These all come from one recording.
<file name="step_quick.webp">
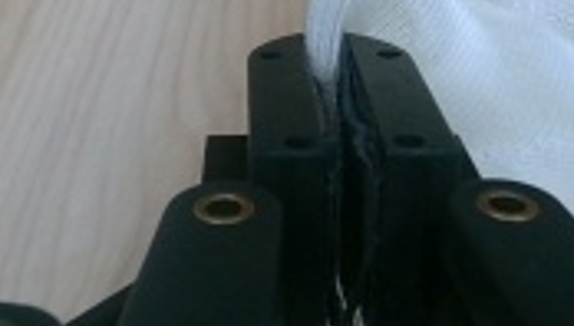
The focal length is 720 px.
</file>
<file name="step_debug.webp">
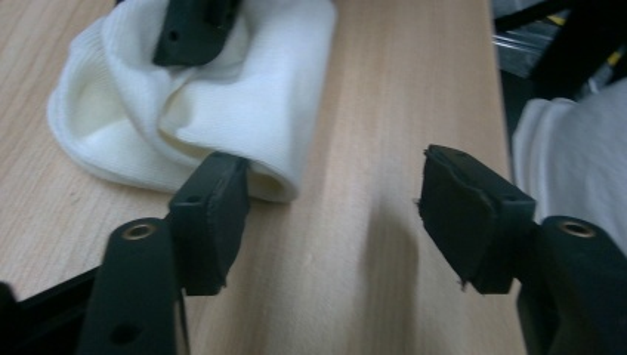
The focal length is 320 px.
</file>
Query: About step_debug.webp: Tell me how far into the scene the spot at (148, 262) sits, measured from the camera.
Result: 54 mm
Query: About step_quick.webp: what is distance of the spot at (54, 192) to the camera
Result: 172 mm
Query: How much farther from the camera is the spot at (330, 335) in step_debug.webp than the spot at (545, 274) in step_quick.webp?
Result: 33 mm
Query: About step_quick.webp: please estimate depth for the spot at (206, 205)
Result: 74 mm
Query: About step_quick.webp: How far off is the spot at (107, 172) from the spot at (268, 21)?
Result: 56 mm
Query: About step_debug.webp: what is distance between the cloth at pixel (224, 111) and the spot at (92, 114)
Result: 44 mm
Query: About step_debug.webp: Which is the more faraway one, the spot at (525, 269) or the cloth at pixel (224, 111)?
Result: the cloth at pixel (224, 111)
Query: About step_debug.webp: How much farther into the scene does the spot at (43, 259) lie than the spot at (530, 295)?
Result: 33 mm
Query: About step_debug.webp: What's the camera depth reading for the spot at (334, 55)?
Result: 143 mm
